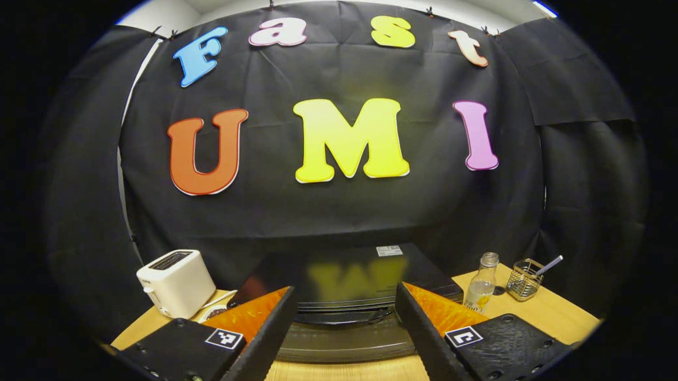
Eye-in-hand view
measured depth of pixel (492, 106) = 58.7 cm
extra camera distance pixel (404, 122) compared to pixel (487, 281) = 31.3 cm
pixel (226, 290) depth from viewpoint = 53.4 cm
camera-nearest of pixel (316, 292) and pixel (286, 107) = pixel (316, 292)
